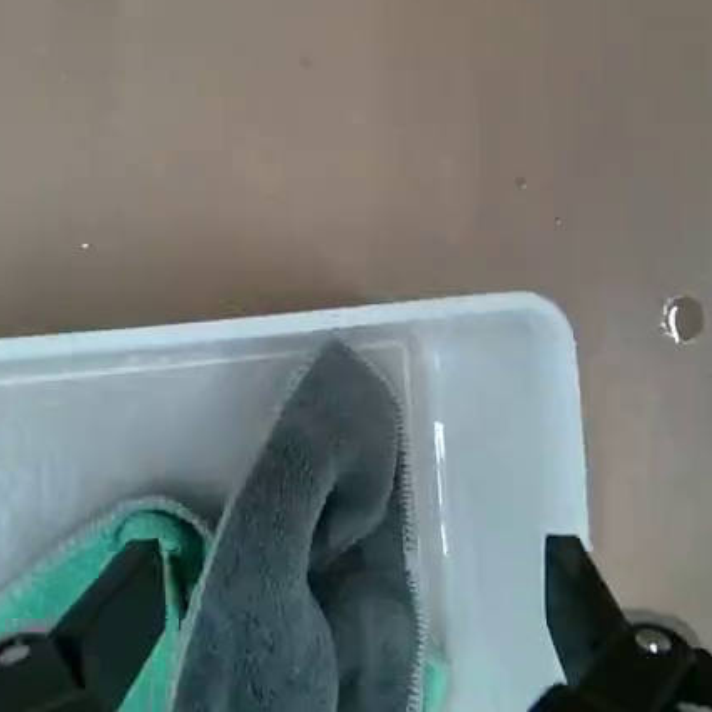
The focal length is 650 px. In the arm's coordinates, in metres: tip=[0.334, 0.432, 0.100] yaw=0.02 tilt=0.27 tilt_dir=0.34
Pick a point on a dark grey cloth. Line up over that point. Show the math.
Dark grey cloth: pixel (318, 528)
Spot straight below the gripper: (327, 481)
Error right in the picture ≈ -0.002 m
Error up in the picture ≈ -0.017 m
Picture right, in the arm's axes = (cos(yaw), sin(yaw)) = (cos(0.02), sin(0.02)) = (1.000, 0.020)
Picture up, in the arm's axes = (-sin(yaw), cos(yaw)) = (-0.020, 1.000)
Move = error right × picture right + error up × picture up = -0.002 × (1.000, 0.020) + (-0.017) × (-0.020, 1.000) = (-0.002, -0.017) m
Goal = tip + move = (0.334, 0.432) + (-0.002, -0.017) = (0.332, 0.415) m
Length of the move = √((-0.002)² + (-0.017)²) = 0.017 m
Lined up before the move (within 0.02 m)? 0.017 < 0.02, so yes
